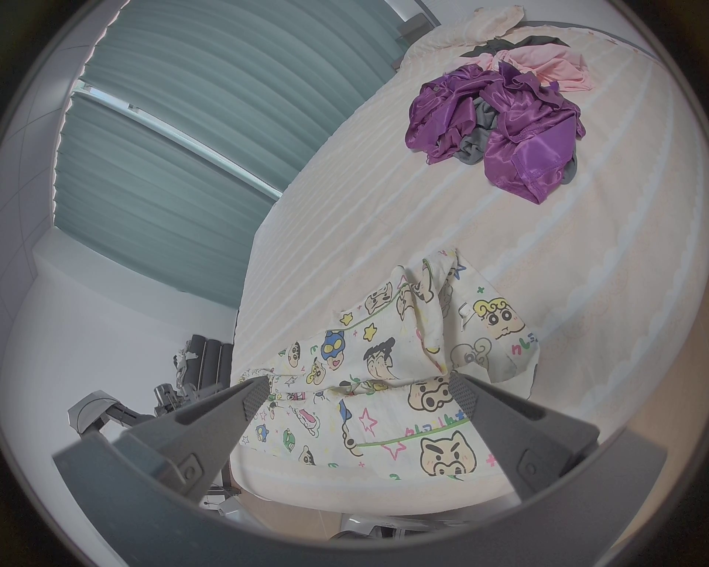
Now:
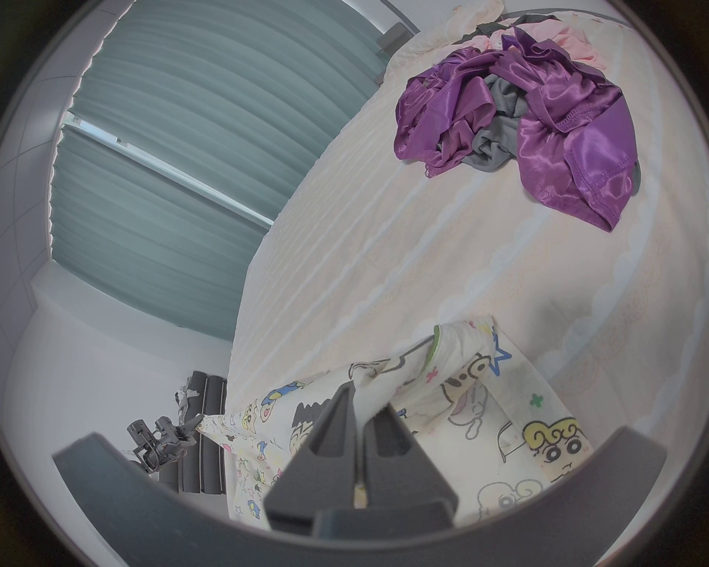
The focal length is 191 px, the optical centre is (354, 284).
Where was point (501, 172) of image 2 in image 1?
[477, 165]
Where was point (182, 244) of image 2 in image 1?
[189, 210]
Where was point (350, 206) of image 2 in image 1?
[365, 181]
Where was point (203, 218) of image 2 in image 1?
[212, 185]
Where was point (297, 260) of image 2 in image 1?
[314, 222]
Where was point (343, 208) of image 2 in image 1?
[359, 181]
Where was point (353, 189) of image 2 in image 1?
[368, 167]
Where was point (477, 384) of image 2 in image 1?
[446, 285]
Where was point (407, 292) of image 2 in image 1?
[406, 238]
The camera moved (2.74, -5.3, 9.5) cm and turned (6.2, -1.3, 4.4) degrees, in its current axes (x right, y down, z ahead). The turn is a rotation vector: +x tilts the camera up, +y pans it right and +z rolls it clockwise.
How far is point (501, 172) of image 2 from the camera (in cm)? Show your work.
Same point in image 1: (477, 165)
Lens distortion: too large to triangulate
Estimated depth ≈ 14.3 cm
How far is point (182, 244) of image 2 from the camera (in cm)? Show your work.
Same point in image 1: (189, 210)
Lens distortion: too large to triangulate
Estimated depth ≈ 129.4 cm
